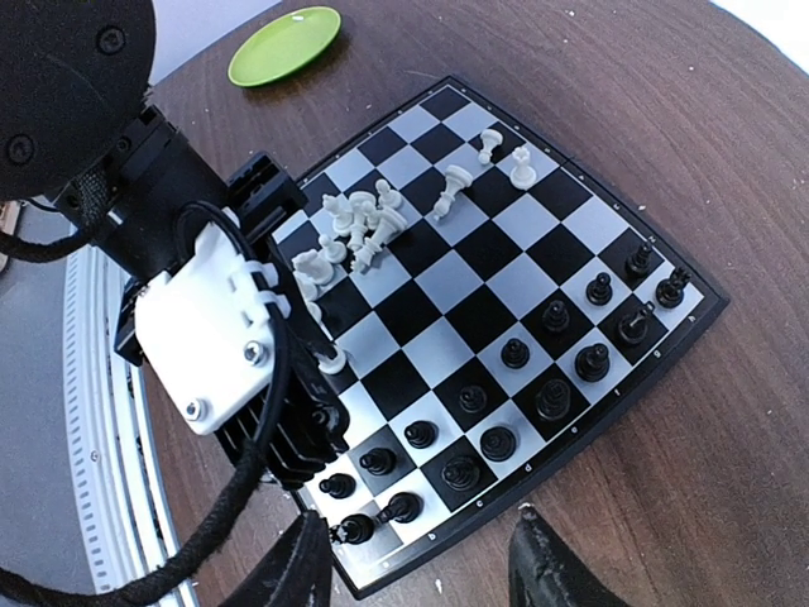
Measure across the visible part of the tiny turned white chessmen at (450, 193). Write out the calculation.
Physical span ≈ 3.7 cm
Edges: (437, 219), (463, 169)
Span in the image = √((463 − 437)² + (219 − 169)²) = 56 px
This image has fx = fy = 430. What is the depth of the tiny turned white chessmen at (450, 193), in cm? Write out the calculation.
Depth = focal length × physical span ÷ span in the image = 430 × 3.7 ÷ 56 = 28.4 cm
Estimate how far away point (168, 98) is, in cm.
50.7
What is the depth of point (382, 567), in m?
0.207
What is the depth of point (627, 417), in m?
0.218
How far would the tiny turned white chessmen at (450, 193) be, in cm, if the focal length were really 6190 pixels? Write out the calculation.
Depth = focal length × physical span ÷ span in the image = 6190 × 3.7 ÷ 56 = 409.0 cm
